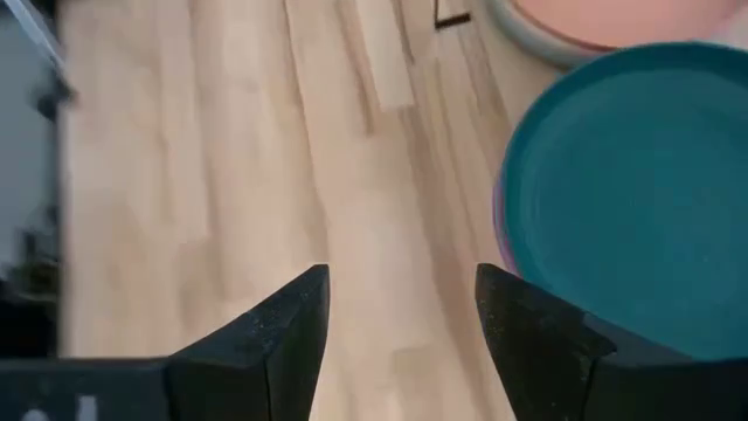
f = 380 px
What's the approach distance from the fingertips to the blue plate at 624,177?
13.8 centimetres.
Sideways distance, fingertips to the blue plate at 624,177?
Right: 15.2 centimetres.
